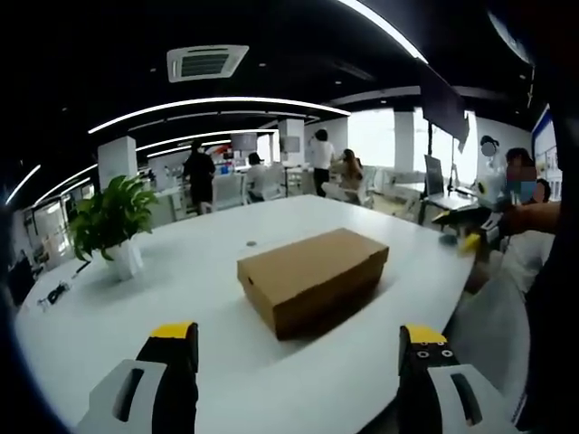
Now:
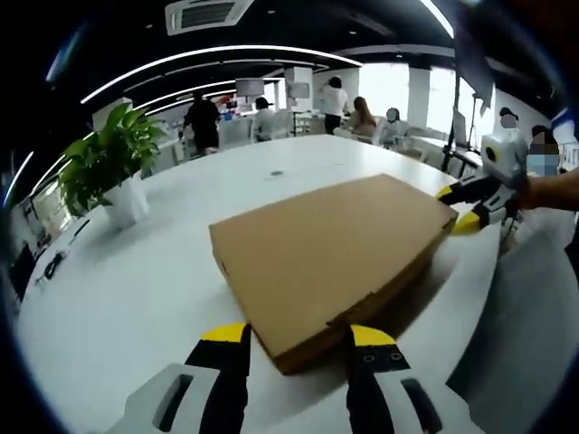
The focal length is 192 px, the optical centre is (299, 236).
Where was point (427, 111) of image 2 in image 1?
[413, 154]
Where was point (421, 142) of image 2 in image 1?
[405, 189]
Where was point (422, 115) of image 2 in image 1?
[409, 159]
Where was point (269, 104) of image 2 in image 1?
[261, 160]
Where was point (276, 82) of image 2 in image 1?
[271, 134]
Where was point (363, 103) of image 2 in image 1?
[351, 155]
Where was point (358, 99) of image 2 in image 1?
[346, 150]
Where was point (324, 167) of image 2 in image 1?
[295, 235]
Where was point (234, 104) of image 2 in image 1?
[231, 155]
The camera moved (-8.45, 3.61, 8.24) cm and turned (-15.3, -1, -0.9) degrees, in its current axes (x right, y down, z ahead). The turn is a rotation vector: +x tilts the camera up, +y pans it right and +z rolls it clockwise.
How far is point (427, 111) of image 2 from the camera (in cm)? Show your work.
Same point in image 1: (413, 154)
Lens distortion: too large to triangulate
Depth ~ 284.5 cm
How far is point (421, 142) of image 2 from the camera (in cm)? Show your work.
Same point in image 1: (405, 189)
Lens distortion: too large to triangulate
Depth ~ 175.4 cm
